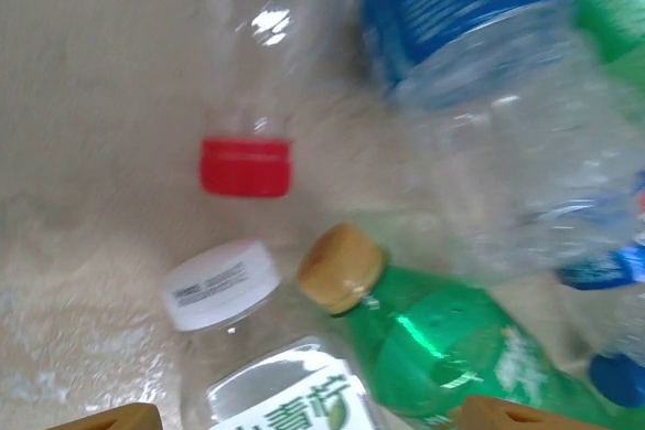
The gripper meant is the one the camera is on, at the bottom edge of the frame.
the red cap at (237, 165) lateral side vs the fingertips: Left.
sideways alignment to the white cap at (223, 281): 0.026 meters left.
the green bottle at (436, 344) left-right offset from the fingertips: 0.045 meters right.
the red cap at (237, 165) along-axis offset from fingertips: 0.068 meters.
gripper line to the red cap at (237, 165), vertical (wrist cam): 0.039 meters up.
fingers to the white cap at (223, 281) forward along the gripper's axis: 0.049 meters.
